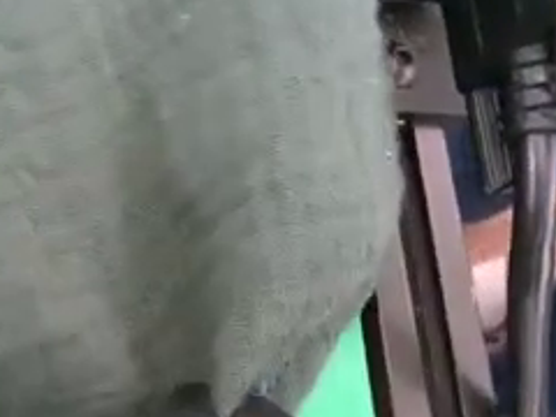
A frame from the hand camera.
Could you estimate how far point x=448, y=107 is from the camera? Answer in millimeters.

142

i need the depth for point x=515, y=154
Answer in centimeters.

12.0

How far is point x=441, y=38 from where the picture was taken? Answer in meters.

0.145

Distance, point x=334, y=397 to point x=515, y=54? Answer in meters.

0.056

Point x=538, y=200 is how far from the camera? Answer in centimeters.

12.1

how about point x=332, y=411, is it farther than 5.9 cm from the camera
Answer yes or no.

yes

